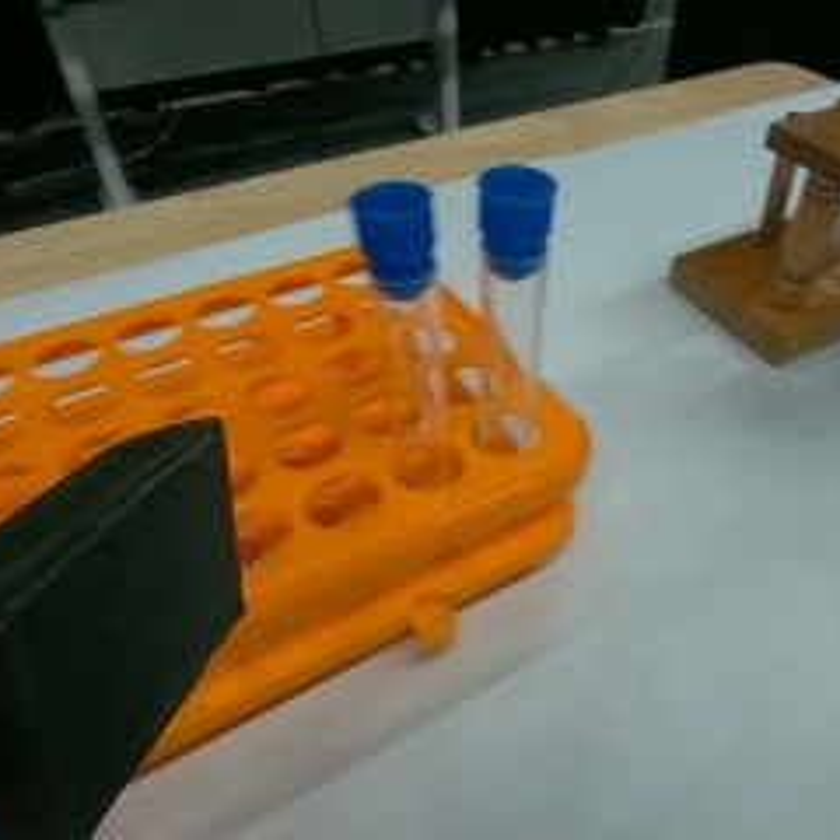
Question: how wide the blue cap near (393, 201) is in millimeters? Number only.
Answer: 14

Question: How long is the blue cap near (393, 201) in actual size in millimeters? Number only.
Answer: 23

